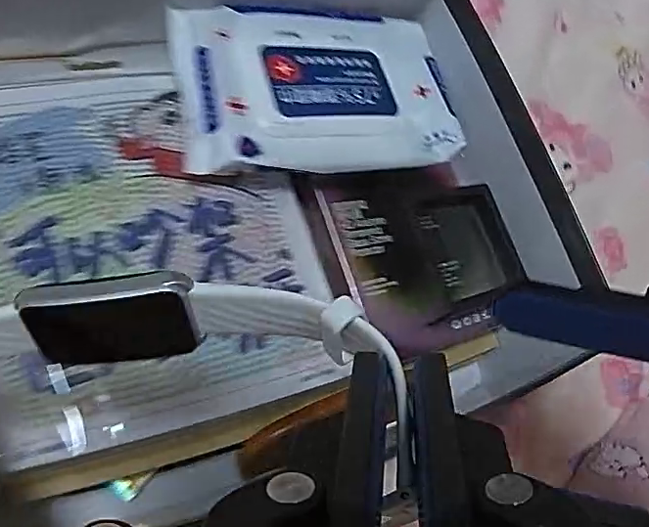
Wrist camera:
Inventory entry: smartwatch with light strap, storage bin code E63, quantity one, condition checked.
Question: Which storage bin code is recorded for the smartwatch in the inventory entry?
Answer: The recorded storage bin code is E63.

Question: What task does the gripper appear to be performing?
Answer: Handling a smartwatch by its strap

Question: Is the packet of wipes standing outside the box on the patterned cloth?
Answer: No, the packet is lying inside the box.

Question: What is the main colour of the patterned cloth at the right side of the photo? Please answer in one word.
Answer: Pink

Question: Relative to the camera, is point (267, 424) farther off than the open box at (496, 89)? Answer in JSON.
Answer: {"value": false}

